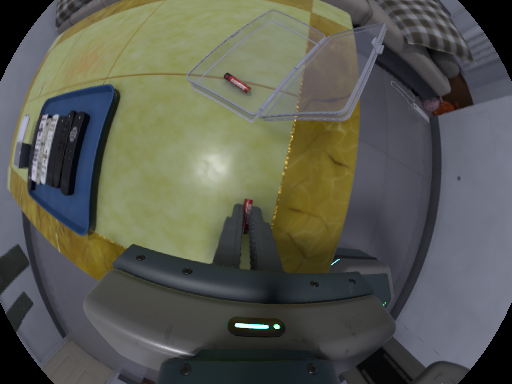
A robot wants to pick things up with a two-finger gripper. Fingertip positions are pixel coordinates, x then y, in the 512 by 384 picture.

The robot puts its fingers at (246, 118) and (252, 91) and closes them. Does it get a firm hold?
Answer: No

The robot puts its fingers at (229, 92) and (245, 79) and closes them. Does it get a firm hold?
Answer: Yes

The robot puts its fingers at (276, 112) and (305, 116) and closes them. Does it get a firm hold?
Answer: No

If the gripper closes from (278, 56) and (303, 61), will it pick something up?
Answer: No

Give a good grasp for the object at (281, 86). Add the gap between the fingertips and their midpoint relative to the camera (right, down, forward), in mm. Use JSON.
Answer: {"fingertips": [[278, 74], [304, 80]], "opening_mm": 40, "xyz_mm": [52, -167, 201]}

